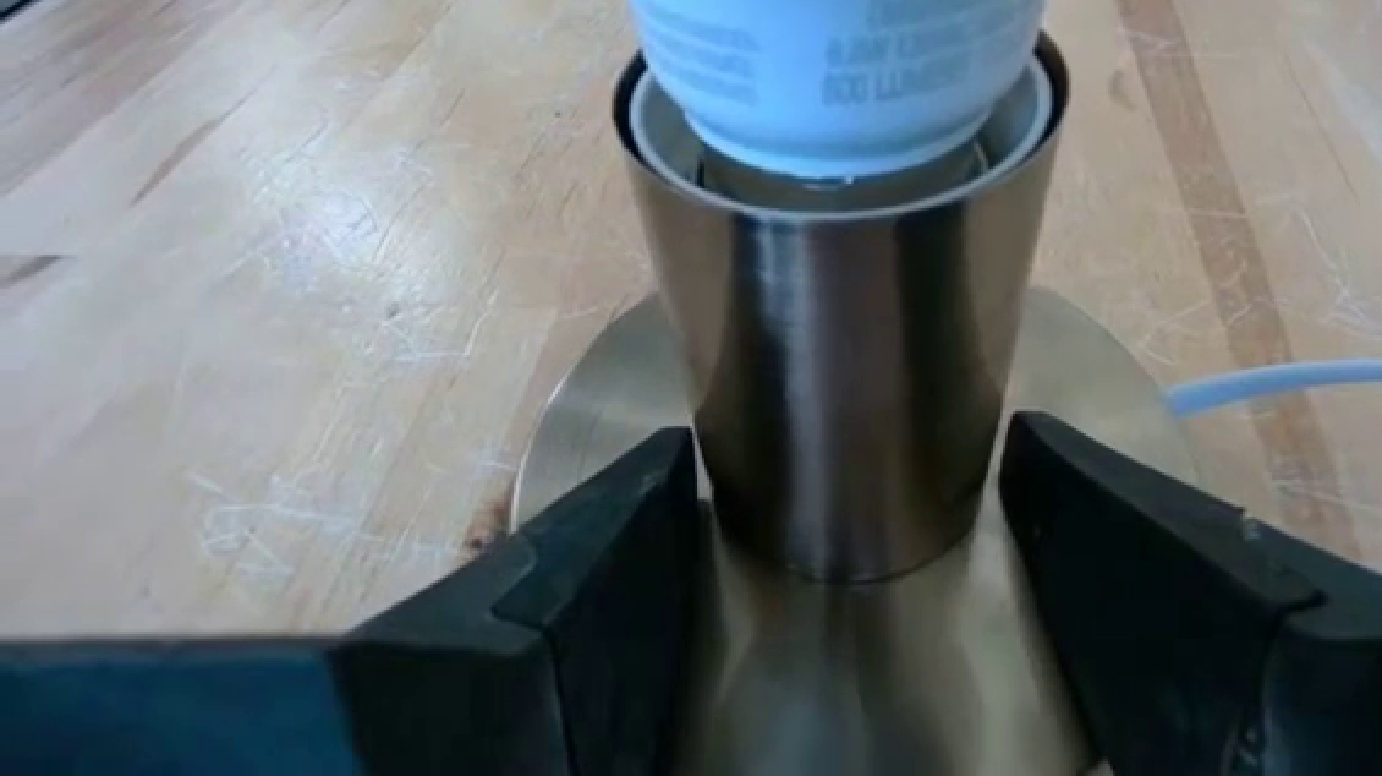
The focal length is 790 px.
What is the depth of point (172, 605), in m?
0.116
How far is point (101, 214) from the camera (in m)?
0.189
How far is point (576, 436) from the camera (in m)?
0.128
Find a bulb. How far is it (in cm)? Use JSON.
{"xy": [840, 8], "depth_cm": 5.4}
